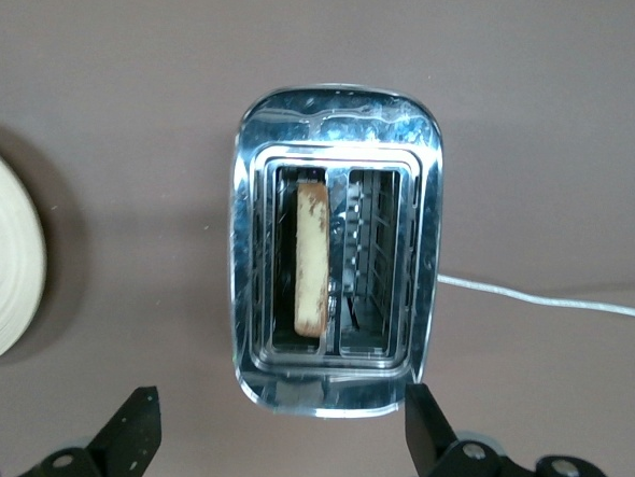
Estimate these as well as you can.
Looking at this photo, is point (178, 165) or the toast seen at (310, 264) farther from where the picture was taken? -> The farther one is point (178, 165).
depth from camera for point (590, 446) -> Somewhere near 52.6 cm.
I want to know how far point (600, 85) is from the camera. -> 45.5 cm from the camera.
